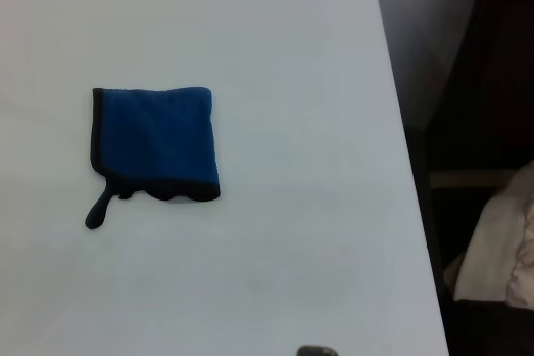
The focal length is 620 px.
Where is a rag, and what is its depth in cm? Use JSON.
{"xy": [153, 143], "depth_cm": 56.3}
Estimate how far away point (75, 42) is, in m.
0.628
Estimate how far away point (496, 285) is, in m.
0.763
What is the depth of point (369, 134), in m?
0.582
